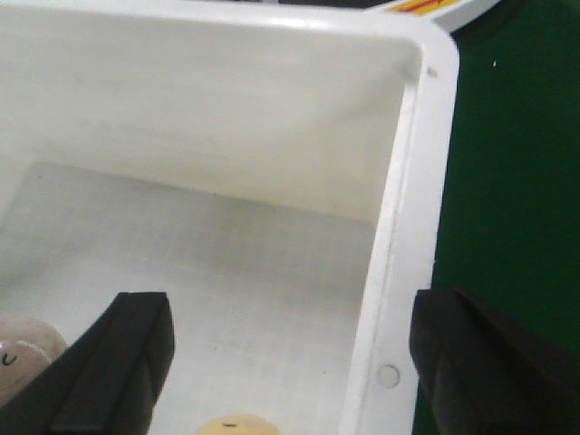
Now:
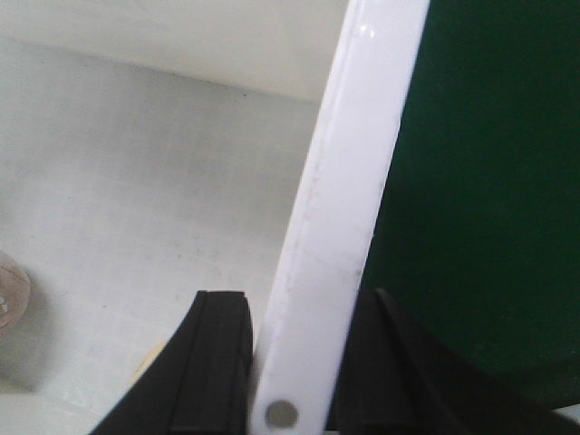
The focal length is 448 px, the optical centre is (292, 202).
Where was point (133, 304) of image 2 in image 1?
[164, 410]
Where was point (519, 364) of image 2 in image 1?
out of view
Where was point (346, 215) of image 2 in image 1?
[415, 277]
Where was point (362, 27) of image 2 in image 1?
[411, 160]
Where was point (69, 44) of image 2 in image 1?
[119, 175]
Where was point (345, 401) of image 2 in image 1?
on the gripper
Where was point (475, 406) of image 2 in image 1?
on the gripper
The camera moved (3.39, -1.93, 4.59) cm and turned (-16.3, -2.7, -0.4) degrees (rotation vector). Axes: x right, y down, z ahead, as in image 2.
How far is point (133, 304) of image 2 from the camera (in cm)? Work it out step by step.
Match in image 1: (164, 410)
Lens distortion: small
With the camera's turn undone = (164, 410) rotated by (16.3, 2.7, 0.4) degrees = (195, 268)
Disparity in x = 195 - 133 = 62 px
Pixels from centre = 195 - 292 = -97 px
Depth = (focal length * move right - pixels from centre * move ahead) / disparity = (448 * 3.39 - (-97) * 4.59) / 62 = (1518.72 - (-445.23)) / 62 = 1963.95 / 62 = 31.7 cm
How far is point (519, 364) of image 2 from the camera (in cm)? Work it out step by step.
Match in image 1: out of view, so can't triangulate
Depth ~ 32.7 cm
